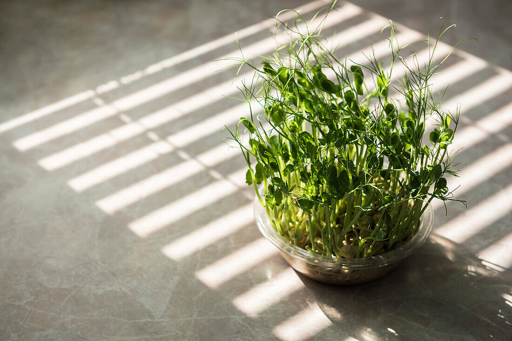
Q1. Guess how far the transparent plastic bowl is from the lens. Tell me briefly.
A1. About 23.2 inches from the camera.

